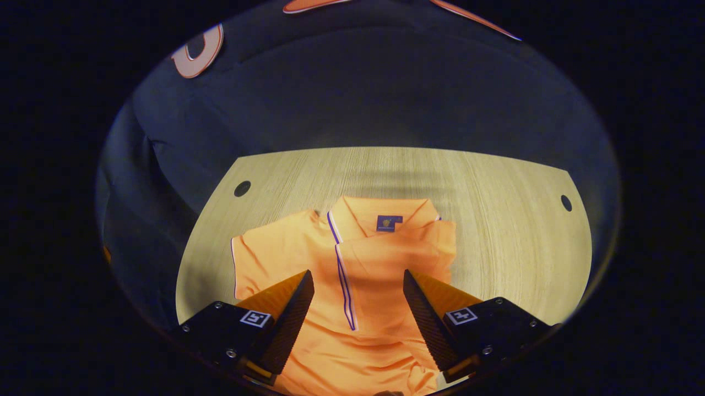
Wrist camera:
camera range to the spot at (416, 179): 0.326 metres.
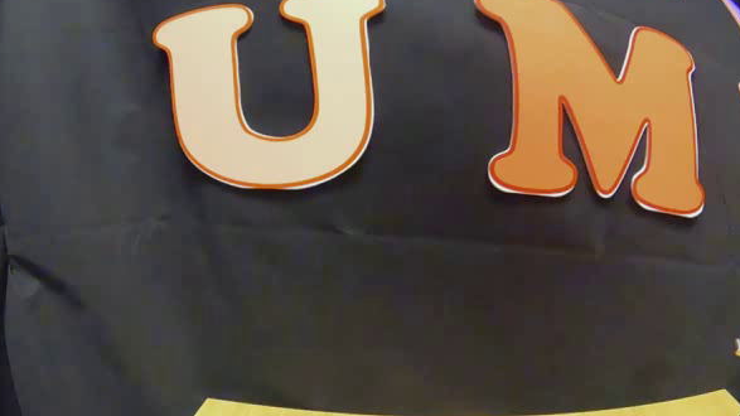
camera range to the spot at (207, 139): 0.530 metres.
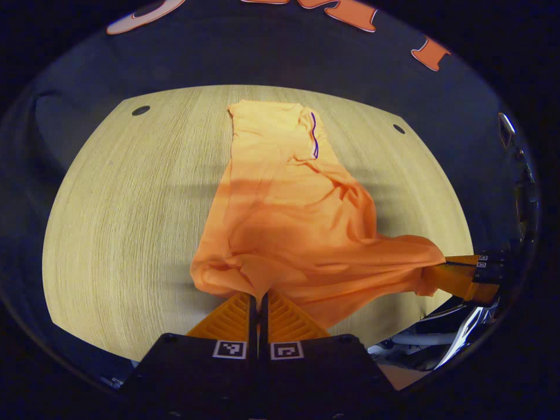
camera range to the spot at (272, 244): 0.226 metres.
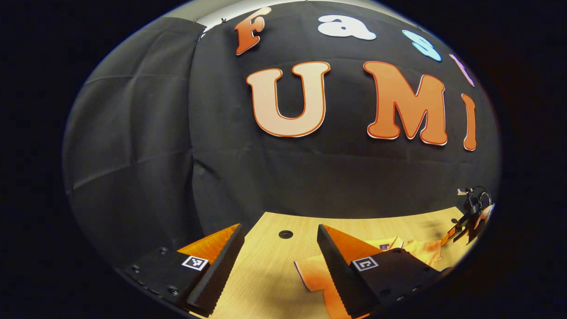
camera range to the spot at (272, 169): 0.609 metres.
